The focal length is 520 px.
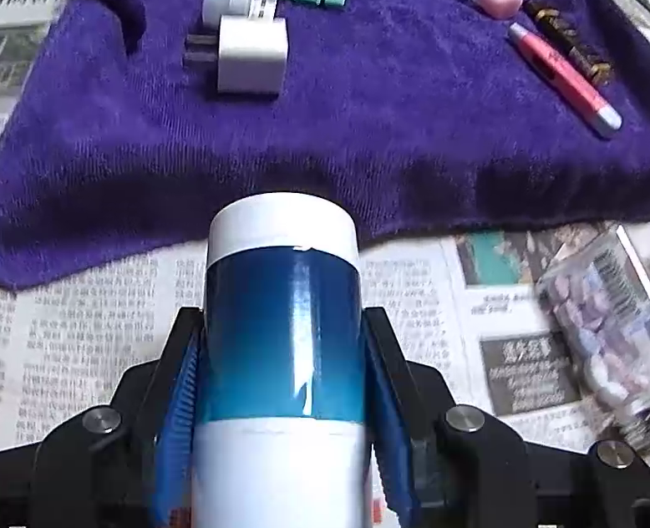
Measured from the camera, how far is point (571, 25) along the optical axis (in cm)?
29.7

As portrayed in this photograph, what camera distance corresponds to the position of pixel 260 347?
0.094m

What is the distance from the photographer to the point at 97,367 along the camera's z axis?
14.8cm

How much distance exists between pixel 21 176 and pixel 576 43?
314 millimetres

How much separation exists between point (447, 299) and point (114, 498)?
14.3 centimetres

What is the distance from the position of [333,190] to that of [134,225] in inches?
2.65

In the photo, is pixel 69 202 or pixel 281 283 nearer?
pixel 281 283

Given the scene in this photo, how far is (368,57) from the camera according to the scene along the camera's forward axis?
239 millimetres

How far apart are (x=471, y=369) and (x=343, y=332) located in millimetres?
91

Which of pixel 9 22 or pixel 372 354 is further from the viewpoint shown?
pixel 9 22

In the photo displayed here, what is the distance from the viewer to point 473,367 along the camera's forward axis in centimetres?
17.5

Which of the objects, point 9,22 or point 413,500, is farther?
point 9,22

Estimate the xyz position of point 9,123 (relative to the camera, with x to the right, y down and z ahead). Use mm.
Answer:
(-113, -48, 154)

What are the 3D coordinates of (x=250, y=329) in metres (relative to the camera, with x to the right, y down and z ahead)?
(-0.014, 0.012, 0.096)

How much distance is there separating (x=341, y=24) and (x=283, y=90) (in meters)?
0.065

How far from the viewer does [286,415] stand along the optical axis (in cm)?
8.9

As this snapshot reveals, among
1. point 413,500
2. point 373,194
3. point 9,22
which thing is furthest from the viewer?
point 9,22

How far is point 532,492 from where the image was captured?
67 mm

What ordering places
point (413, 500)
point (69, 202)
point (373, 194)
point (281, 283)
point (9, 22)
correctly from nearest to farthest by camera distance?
point (413, 500)
point (281, 283)
point (69, 202)
point (373, 194)
point (9, 22)

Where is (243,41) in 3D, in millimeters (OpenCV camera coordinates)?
(-32, -89, 191)

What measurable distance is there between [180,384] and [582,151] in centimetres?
17.7

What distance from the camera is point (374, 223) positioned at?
179 millimetres

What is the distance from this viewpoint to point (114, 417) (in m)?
0.079
